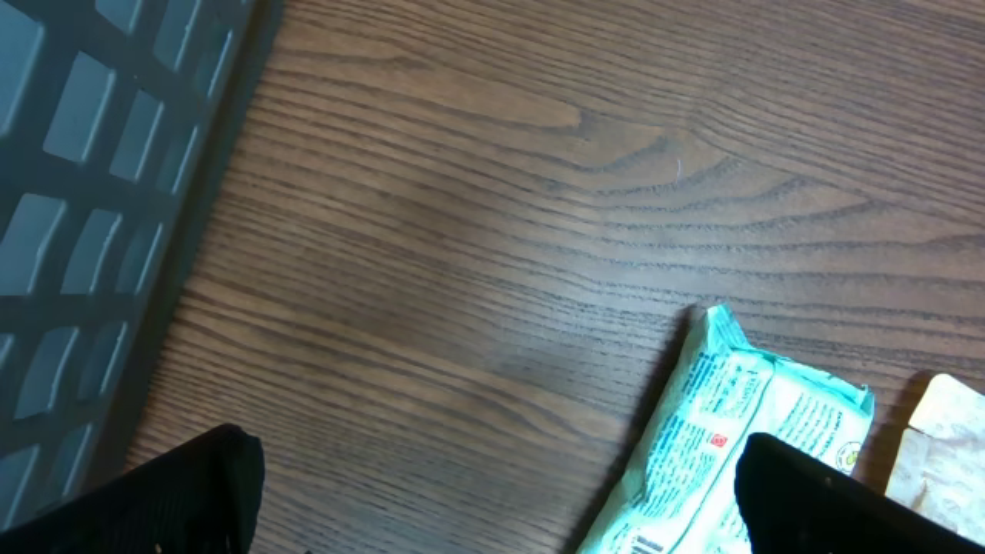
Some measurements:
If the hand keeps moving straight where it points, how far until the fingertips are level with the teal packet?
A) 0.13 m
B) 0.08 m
B
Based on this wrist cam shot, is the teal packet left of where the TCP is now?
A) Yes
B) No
B
